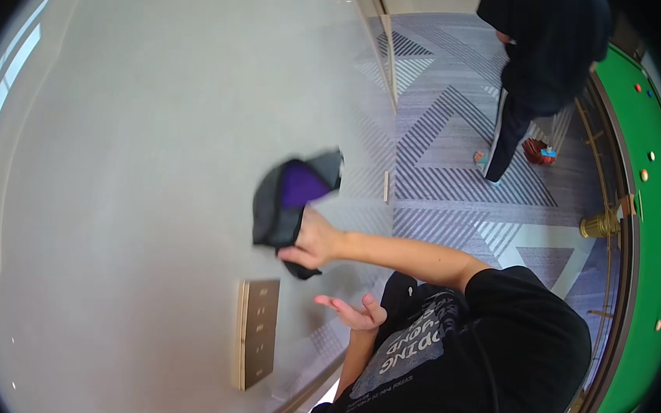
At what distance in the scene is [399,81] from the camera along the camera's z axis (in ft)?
6.133

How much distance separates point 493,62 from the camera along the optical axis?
4.898 feet

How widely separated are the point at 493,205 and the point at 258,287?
159.3cm

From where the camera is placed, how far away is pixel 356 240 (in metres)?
0.410

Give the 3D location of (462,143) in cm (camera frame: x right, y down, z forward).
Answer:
(94.8, -46.5, 149.2)

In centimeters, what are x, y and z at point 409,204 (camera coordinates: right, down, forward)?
(53.9, -2.0, 157.7)

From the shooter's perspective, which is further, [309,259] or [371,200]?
[371,200]

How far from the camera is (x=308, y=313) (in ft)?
1.555

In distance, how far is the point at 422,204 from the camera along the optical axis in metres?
1.546

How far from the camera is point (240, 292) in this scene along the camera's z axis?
28.2 cm

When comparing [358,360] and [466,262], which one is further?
[358,360]

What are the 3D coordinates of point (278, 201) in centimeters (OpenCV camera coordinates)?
(-6.4, -0.6, 28.8)

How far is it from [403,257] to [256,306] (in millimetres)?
250

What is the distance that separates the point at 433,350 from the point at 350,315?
0.142 metres

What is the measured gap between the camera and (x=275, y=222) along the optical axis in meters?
0.292

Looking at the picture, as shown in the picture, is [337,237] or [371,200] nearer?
[337,237]

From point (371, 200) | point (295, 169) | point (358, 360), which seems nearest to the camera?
point (295, 169)

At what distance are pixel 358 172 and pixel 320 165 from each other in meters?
1.499

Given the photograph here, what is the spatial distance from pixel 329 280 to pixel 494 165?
3.918 ft

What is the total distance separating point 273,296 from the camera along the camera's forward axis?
0.337 m

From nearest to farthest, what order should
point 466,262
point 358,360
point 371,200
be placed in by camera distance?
point 466,262 → point 358,360 → point 371,200

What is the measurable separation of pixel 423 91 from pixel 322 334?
1863 millimetres

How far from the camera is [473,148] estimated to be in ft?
4.799
